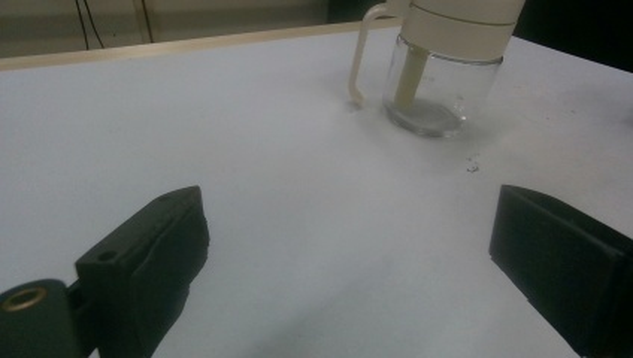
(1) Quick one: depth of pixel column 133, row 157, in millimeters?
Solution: 219 millimeters
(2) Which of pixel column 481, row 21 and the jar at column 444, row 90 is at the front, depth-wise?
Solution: Pixel column 481, row 21
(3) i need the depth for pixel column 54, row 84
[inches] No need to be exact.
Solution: 11 inches
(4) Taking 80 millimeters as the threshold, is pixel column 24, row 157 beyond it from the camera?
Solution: Yes
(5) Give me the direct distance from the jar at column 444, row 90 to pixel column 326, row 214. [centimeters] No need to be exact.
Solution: 14 centimeters
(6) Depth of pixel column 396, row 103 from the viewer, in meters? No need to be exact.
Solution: 0.28 meters
